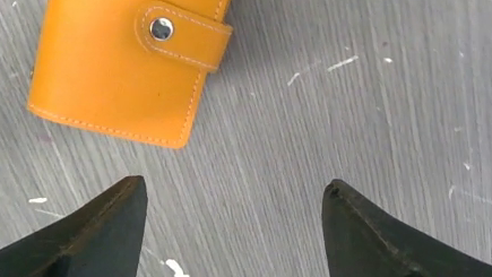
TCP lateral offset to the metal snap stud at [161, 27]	left: 0.030m
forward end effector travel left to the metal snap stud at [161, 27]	0.080m
